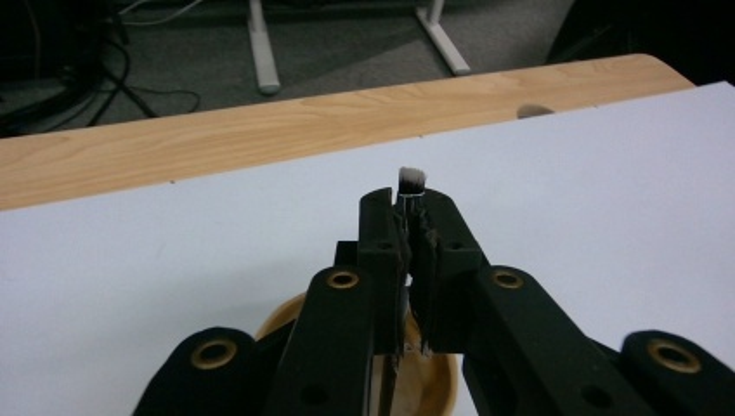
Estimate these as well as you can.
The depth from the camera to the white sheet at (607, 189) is 311 mm.
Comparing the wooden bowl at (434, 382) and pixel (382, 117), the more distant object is pixel (382, 117).
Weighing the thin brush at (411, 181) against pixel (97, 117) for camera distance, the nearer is the thin brush at (411, 181).
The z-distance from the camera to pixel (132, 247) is 237 mm.
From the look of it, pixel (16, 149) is 298 mm from the camera.
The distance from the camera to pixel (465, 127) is 372 mm.
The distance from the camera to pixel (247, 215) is 258 mm.
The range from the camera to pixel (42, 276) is 220 mm.
